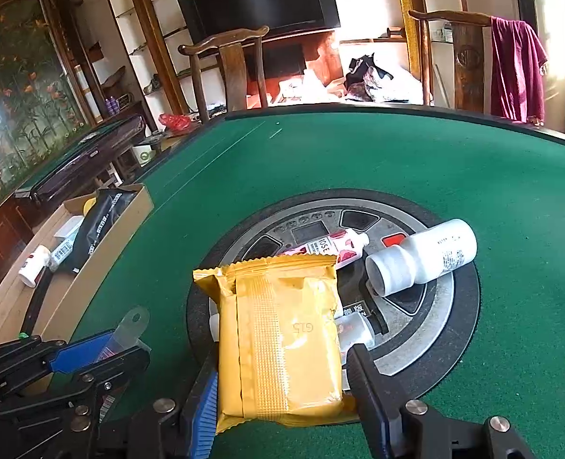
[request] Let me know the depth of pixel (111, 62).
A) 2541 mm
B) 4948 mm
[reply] A)
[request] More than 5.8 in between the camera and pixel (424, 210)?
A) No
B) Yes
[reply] B)
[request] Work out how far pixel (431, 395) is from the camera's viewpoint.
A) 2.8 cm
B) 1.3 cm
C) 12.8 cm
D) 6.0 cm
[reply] C)
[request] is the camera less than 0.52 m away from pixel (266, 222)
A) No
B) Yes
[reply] B)
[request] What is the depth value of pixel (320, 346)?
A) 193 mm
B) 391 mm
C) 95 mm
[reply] C)
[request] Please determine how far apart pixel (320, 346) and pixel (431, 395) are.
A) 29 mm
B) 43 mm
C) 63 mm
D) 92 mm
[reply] D)
